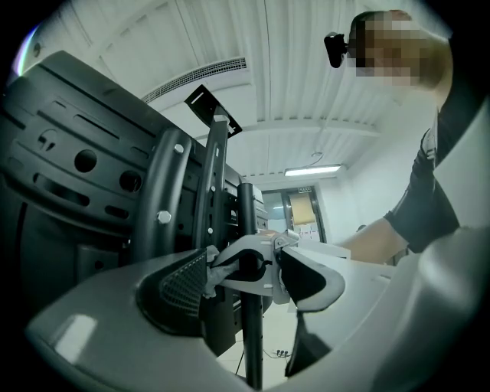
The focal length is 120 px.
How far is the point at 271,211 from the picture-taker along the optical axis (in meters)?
3.24

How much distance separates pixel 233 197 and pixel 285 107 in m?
1.70

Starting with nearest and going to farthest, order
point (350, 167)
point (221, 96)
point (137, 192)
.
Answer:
point (137, 192)
point (221, 96)
point (350, 167)

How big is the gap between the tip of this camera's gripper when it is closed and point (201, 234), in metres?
0.12

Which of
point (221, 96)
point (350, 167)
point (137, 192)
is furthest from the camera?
point (350, 167)

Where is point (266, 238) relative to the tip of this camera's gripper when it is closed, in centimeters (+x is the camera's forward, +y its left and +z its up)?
(5.3, -2.5, -1.3)

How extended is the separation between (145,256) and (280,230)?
3244mm

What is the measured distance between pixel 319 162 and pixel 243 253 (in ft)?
10.28

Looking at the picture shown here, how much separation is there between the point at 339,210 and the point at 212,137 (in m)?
3.48

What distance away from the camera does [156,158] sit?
122 millimetres

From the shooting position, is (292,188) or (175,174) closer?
(175,174)

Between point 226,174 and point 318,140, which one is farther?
point 318,140

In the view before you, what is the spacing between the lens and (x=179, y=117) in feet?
3.67

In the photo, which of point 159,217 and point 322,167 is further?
point 322,167

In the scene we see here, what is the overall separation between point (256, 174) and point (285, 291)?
9.921ft

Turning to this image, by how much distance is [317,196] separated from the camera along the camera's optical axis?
2.97 metres

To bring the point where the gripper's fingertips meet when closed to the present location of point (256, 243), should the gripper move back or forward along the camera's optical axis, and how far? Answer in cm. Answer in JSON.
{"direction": "forward", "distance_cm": 5.5}

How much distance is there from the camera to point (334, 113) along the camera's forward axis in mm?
1304

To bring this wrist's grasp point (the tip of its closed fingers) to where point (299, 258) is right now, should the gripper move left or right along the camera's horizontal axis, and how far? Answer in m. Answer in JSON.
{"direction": "right", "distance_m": 0.036}

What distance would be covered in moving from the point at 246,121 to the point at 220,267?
148.5cm

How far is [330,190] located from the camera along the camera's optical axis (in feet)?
9.09

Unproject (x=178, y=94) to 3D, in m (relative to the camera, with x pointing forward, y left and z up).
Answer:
(0.851, 0.666, 0.996)

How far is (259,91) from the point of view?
1146 millimetres

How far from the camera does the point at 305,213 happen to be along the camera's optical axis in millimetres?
2993

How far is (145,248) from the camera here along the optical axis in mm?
85

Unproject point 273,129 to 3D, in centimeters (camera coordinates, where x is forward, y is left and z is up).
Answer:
(151.4, -42.0, 93.3)

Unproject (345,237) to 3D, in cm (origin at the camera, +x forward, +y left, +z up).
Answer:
(227.0, -255.6, -111.6)
